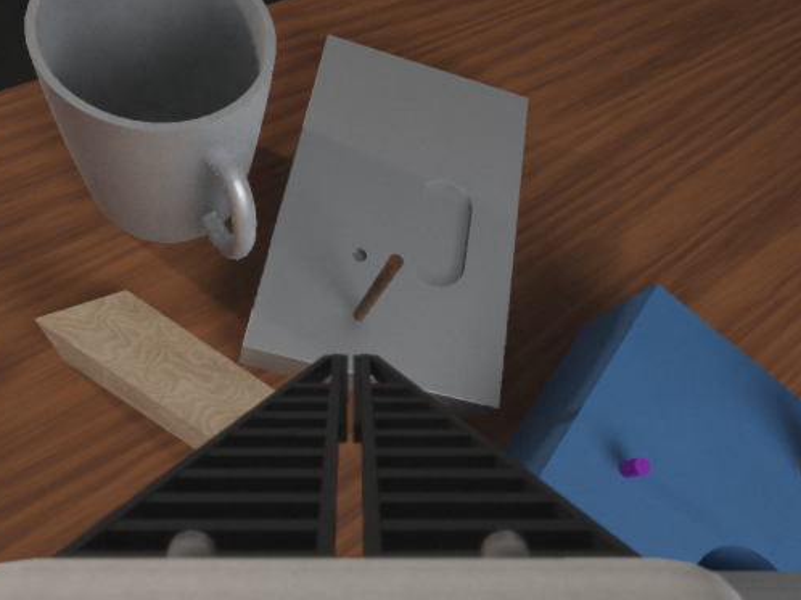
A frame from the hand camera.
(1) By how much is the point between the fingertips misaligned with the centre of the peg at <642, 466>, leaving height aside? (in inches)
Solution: 5.7
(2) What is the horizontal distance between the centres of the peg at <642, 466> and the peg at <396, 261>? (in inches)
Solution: 5.1
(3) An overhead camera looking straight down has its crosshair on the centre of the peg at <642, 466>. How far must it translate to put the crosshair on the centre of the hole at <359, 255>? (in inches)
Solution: 5.9
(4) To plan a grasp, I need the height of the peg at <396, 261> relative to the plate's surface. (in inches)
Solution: 2.6
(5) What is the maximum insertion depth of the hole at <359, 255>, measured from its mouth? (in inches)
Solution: 0.2
